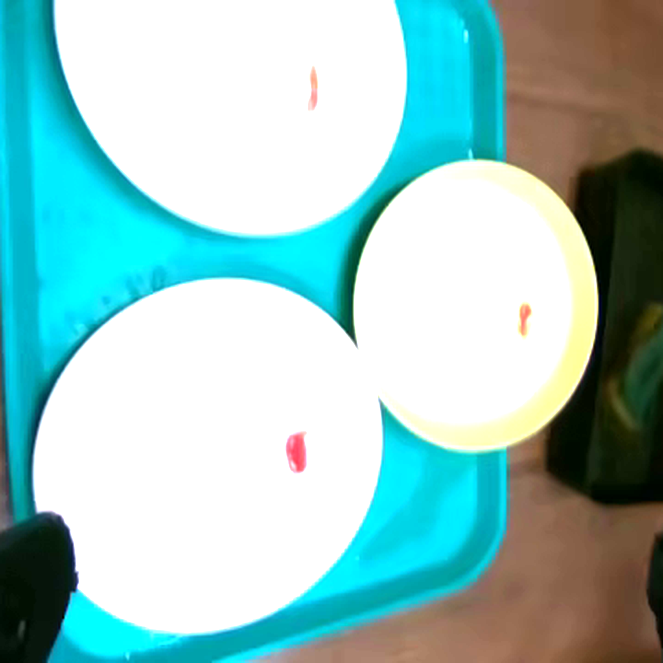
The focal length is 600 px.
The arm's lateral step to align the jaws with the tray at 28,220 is 15.7 cm left.
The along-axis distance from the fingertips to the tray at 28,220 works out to 20.6 cm.
